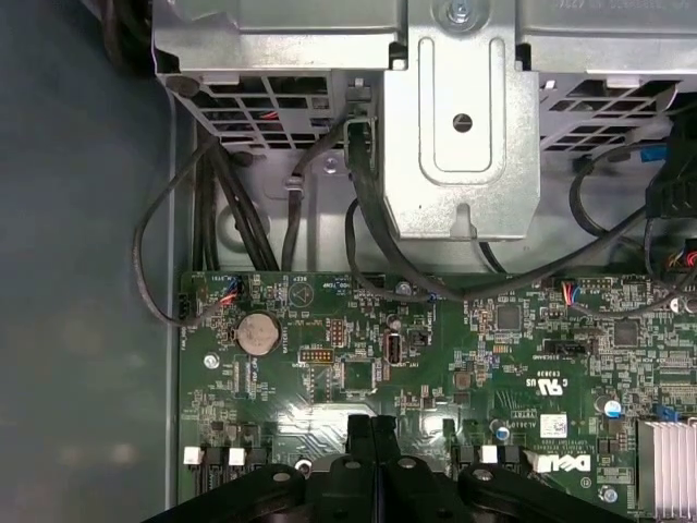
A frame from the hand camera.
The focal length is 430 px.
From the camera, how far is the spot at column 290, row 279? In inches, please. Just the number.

8.4

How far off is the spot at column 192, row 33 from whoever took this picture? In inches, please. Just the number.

5.3

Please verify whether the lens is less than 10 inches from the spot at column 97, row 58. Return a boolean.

True

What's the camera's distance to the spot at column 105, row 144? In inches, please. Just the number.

6.0

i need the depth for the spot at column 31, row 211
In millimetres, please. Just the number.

117

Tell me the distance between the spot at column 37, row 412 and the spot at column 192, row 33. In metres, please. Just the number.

0.122

